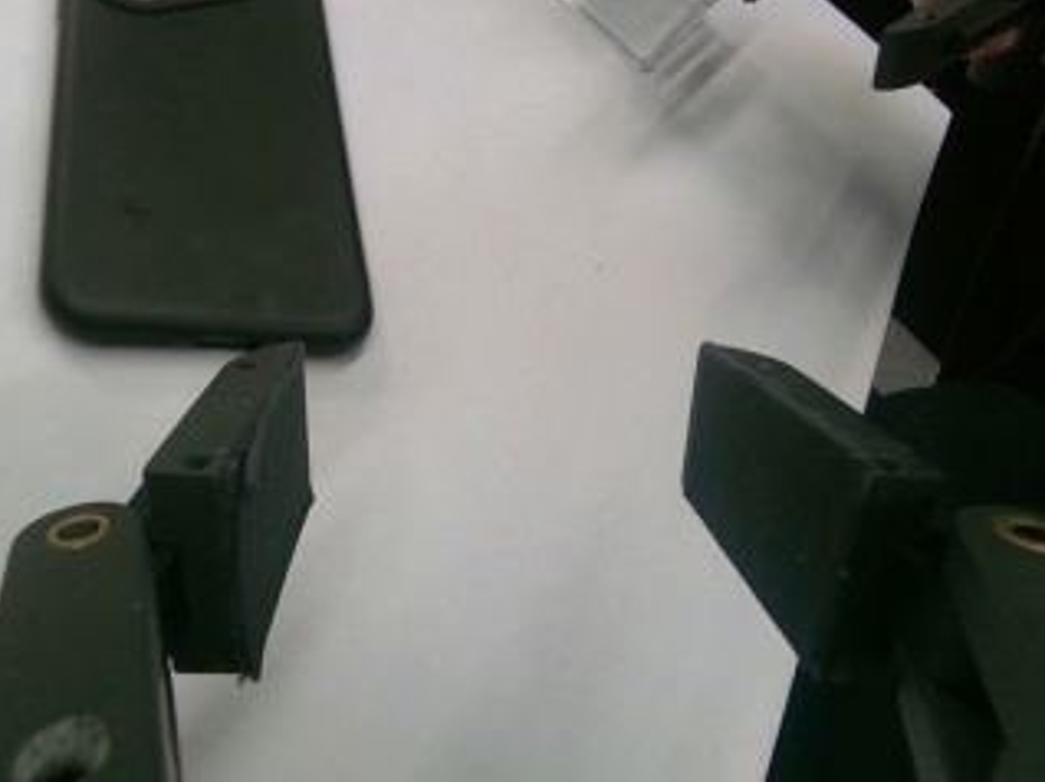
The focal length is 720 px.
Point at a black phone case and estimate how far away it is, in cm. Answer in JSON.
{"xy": [202, 228], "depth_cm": 17.5}
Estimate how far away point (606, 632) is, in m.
0.18
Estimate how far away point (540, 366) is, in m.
0.21
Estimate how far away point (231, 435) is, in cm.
7.7
